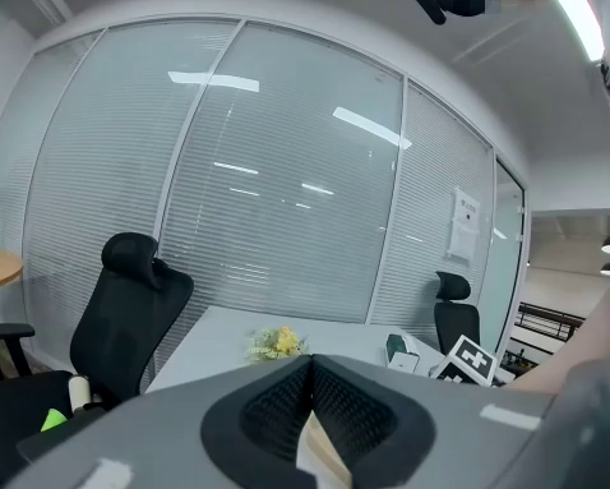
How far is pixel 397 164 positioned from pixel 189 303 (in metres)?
1.306

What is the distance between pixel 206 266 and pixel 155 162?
54.6cm

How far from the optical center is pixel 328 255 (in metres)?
0.924

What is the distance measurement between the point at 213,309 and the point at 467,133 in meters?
2.190

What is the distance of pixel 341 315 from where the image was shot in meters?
0.942

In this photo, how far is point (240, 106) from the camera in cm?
83.0

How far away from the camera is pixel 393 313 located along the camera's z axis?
1.018 m

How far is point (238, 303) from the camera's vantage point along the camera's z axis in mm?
834

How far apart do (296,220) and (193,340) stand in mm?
635

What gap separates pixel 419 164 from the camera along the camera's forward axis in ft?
3.471

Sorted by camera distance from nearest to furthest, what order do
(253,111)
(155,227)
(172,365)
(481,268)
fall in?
1. (172,365)
2. (155,227)
3. (253,111)
4. (481,268)

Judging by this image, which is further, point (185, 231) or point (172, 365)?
point (185, 231)

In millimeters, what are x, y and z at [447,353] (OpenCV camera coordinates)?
(735, 549, 754)

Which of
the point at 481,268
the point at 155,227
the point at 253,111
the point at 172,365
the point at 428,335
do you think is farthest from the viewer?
the point at 481,268

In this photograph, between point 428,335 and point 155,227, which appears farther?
point 428,335

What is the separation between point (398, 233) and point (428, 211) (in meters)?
0.286

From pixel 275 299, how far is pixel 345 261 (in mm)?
391

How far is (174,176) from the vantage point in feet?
2.527

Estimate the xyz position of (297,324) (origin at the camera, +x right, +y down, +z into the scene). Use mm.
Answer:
(-33, 347, 785)

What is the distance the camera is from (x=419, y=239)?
3.462 ft

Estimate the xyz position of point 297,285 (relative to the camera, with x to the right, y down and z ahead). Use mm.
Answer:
(-34, 193, 893)

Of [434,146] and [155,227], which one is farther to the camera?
[434,146]

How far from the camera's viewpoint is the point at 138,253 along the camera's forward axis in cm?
54.8
